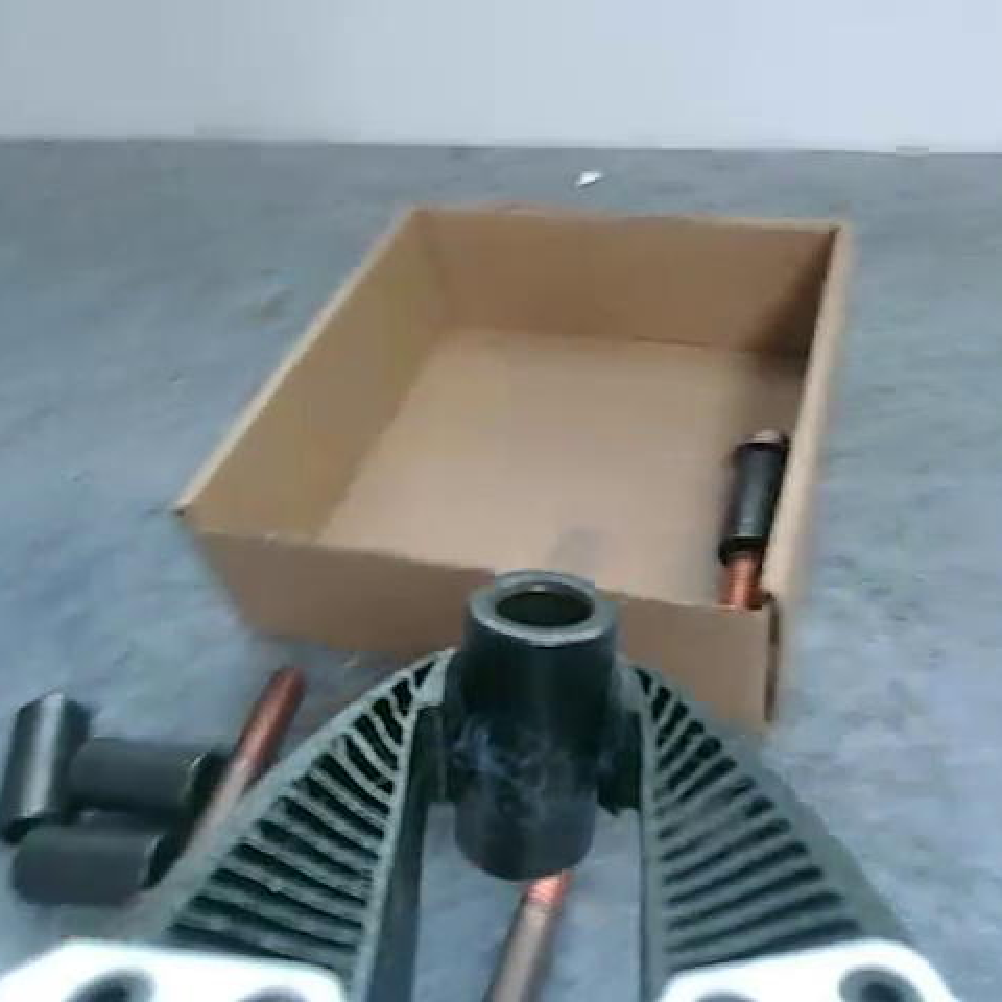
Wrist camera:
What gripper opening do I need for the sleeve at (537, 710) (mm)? About 21 mm, judging by the image.
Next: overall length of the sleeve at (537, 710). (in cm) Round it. It comes to about 4 cm.
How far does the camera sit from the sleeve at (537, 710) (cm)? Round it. 11 cm.
